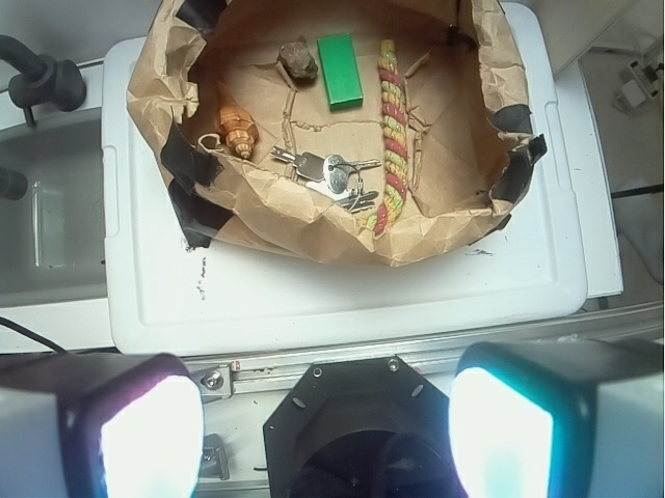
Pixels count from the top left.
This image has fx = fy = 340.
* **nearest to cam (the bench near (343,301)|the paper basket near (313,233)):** paper basket
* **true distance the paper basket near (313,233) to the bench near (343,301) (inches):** 5
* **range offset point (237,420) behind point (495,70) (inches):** 4
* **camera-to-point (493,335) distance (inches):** 11
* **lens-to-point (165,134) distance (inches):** 8
